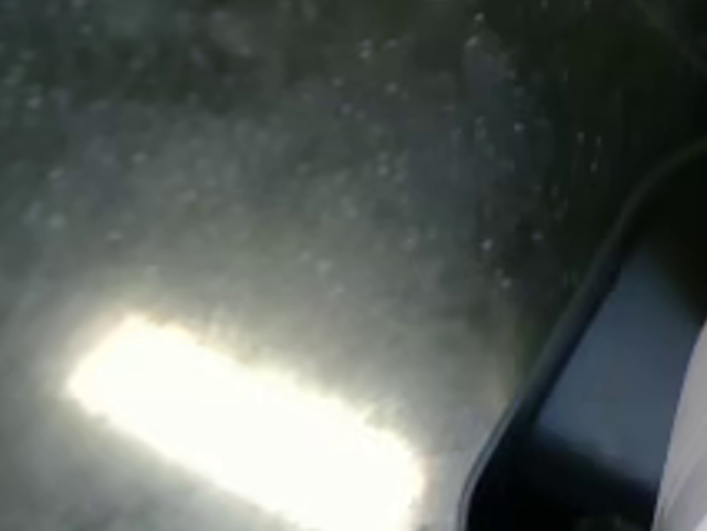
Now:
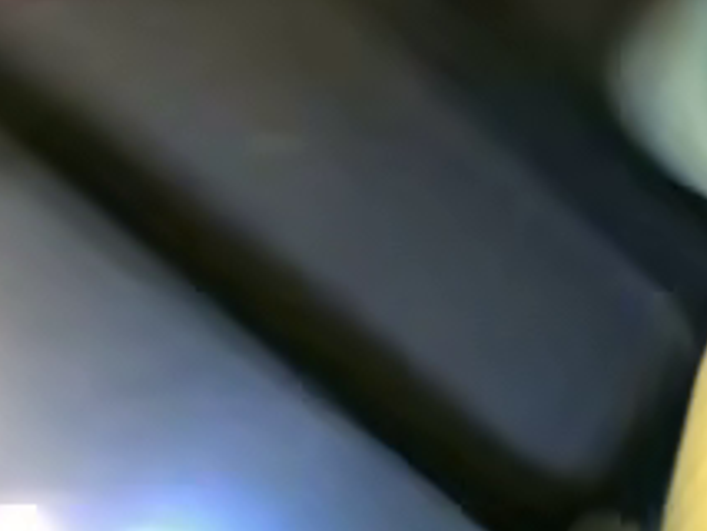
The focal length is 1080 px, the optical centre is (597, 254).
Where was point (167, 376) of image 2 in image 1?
out of view
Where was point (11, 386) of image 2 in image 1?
out of view
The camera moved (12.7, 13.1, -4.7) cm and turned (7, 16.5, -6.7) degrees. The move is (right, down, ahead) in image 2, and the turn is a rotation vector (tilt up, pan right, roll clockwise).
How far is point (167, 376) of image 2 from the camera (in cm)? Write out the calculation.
Same point in image 1: out of view, so can't triangulate
Estimated depth ≈ 26.6 cm
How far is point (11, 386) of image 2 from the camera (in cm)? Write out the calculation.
Same point in image 1: out of view, so can't triangulate
Estimated depth ≈ 25.4 cm
